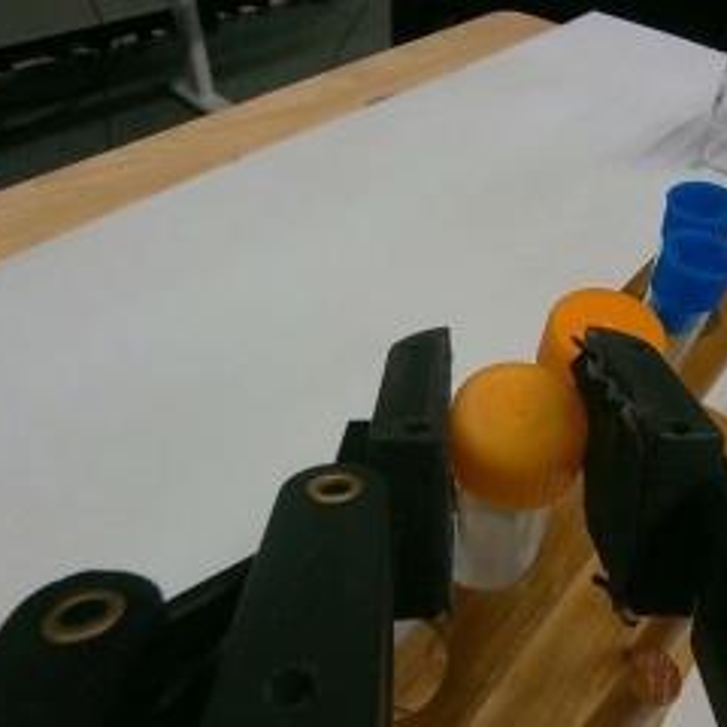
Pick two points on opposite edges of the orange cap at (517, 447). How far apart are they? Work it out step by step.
Physical span: about 2.0 cm
Endpoints: (517, 365), (517, 507)
Span in the image = 507 - 365 = 142 px
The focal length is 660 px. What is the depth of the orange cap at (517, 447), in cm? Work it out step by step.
Distance from the camera = focal length * physical span / span in the image = 660 * 2.0 / 142 = 9.3 cm
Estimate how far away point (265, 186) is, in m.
0.369
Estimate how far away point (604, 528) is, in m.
0.082
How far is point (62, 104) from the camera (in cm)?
170.8
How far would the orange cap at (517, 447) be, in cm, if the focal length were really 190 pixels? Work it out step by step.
Distance from the camera = focal length * physical span / span in the image = 190 * 2.0 / 142 = 2.7 cm
